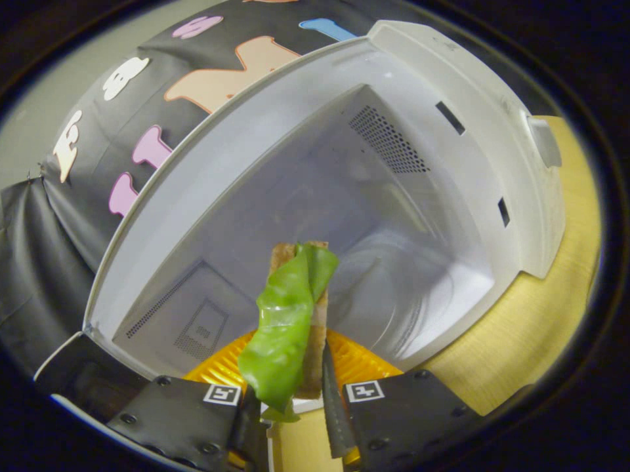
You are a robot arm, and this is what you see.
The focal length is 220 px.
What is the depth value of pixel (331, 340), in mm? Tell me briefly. Along the camera's viewing axis, pixel (331, 340) is 113 mm out.
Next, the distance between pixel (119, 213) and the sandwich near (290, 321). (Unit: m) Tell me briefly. The vector from pixel (119, 213) to the sandwich near (290, 321) has a length of 0.636 m.
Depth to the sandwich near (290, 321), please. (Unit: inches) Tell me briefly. The z-distance from the camera to the sandwich near (290, 321) is 3.8 in.
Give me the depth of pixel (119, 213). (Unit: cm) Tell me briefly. The range from the camera to pixel (119, 213) is 40.0 cm.
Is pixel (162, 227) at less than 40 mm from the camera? no
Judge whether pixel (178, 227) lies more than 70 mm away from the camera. yes
